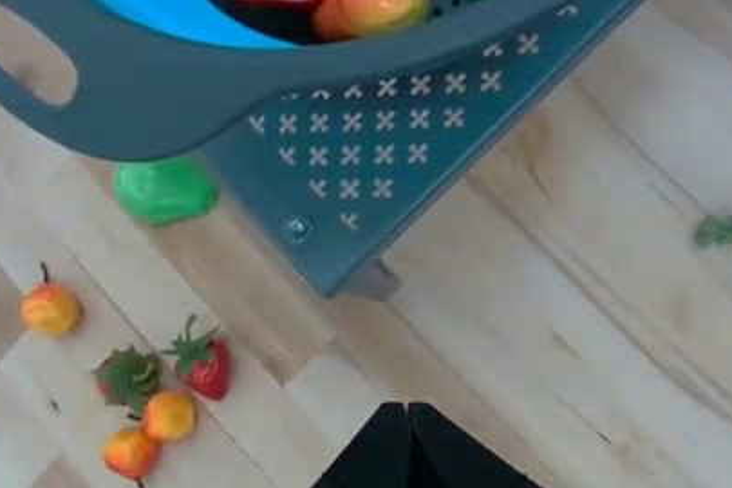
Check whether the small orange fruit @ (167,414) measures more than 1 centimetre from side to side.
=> yes
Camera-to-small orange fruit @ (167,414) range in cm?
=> roughly 33 centimetres
